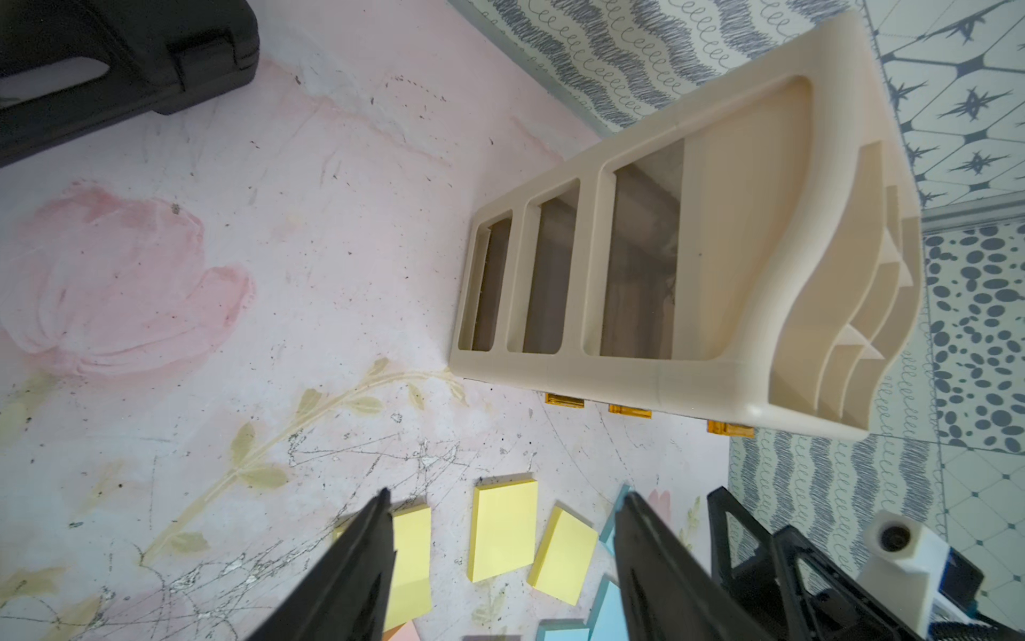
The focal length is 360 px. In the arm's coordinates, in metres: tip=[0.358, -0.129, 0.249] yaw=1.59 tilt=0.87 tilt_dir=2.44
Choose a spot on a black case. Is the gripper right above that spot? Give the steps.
Black case: at (179, 49)
Spot straight below the gripper: (321, 419)
Gap right in the picture ≈ -0.094 m
Gap up in the picture ≈ 0.196 m
Picture right, in the arm's axes = (cos(yaw), sin(yaw)) = (cos(1.59), sin(1.59)) = (-0.019, 1.000)
Picture up, in the arm's axes = (-sin(yaw), cos(yaw)) = (-1.000, -0.019)
Move = gap right × picture right + gap up × picture up = -0.094 × (-0.019, 1.000) + 0.196 × (-1.000, -0.019) = (-0.194, -0.098) m
Goal = tip + move = (0.358, -0.129) + (-0.194, -0.098) = (0.164, -0.227) m
Length of the move = √((-0.194)² + (-0.098)²) = 0.217 m
Lined up (within 0.02 m)? 0.217 ≥ 0.02, so no
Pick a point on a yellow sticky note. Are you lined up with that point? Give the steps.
Yellow sticky note: at (503, 519)
Spot straight below the gripper: (321, 419)
Gap right in the picture ≈ 0.170 m
Gap up in the picture ≈ -0.104 m
Picture right, in the arm's axes = (cos(yaw), sin(yaw)) = (cos(1.59), sin(1.59)) = (-0.019, 1.000)
Picture up, in the arm's axes = (-sin(yaw), cos(yaw)) = (-1.000, -0.019)
Move = gap right × picture right + gap up × picture up = 0.170 × (-0.019, 1.000) + (-0.104) × (-1.000, -0.019) = (0.101, 0.172) m
Goal = tip + move = (0.358, -0.129) + (0.101, 0.172) = (0.459, 0.043) m
Length of the move = √(0.101² + 0.172²) = 0.199 m
Lined up (within 0.02 m)? 0.199 ≥ 0.02, so no
